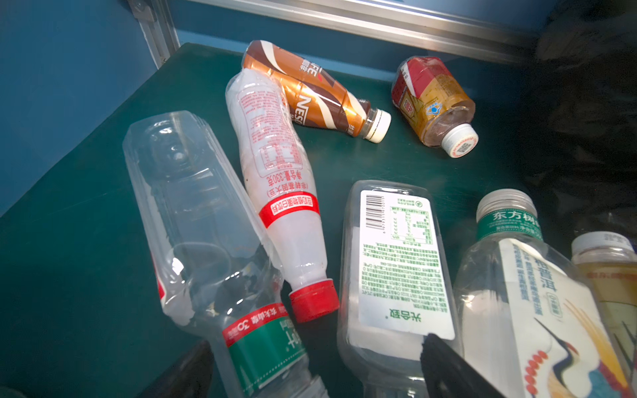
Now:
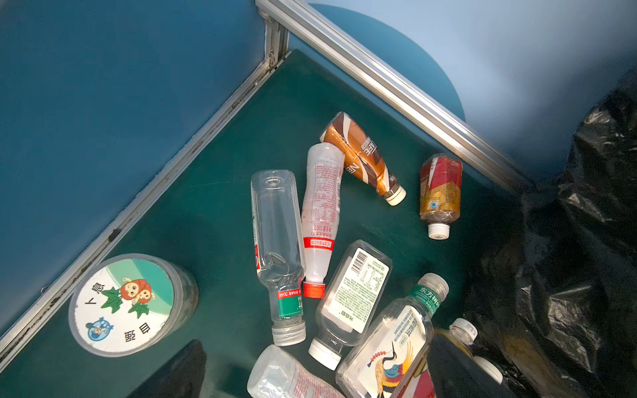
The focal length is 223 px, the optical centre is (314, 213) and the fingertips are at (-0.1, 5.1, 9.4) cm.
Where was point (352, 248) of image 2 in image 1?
[352, 196]
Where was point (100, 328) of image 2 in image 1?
out of view
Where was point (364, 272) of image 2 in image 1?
[392, 222]
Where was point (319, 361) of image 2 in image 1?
out of view
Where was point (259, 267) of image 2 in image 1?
[164, 292]
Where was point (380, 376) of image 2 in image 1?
out of view
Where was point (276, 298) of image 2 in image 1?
[227, 346]
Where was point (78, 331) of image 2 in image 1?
out of view
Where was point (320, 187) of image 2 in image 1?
[257, 122]
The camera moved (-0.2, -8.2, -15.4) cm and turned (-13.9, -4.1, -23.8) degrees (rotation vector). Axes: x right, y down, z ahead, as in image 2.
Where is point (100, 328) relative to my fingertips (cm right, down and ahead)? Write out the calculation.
In image 1: out of view, so can't triangulate
Depth by eye ≈ 18.9 cm
Right of the camera ≈ -18.3 cm
Down from the camera ≈ 9.1 cm
From the fingertips = (right, down, depth) − fingertips = (-18.3, 9.1, 18.9) − (-0.1, 5.1, 9.4) = (-18.2, 4.0, 9.5) cm
Between the fingers? no
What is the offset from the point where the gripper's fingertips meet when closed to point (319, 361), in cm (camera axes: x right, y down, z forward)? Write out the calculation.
In image 1: out of view, so can't triangulate
Depth by eye ≈ 26.7 cm
Right of the camera ≈ 0.6 cm
Down from the camera ≈ 16.5 cm
From the fingertips = (right, down, depth) − fingertips = (0.6, 16.5, 26.7) − (-0.1, 5.1, 9.4) = (0.7, 11.4, 17.3) cm
Between the fingers? no
